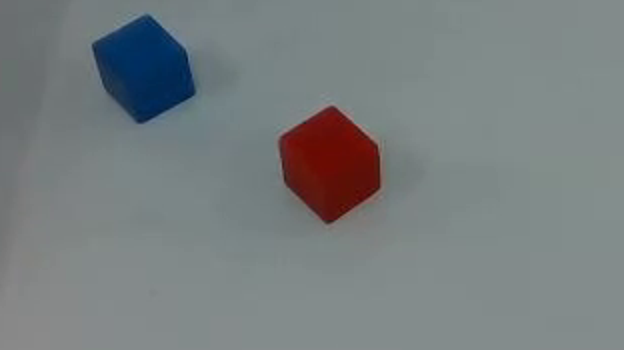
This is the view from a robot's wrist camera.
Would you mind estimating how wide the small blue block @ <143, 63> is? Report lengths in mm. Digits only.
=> 39
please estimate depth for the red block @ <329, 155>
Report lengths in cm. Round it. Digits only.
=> 48
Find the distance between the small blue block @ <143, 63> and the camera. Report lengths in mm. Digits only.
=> 512
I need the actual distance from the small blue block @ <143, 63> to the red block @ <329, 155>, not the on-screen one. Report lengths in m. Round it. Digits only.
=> 0.10
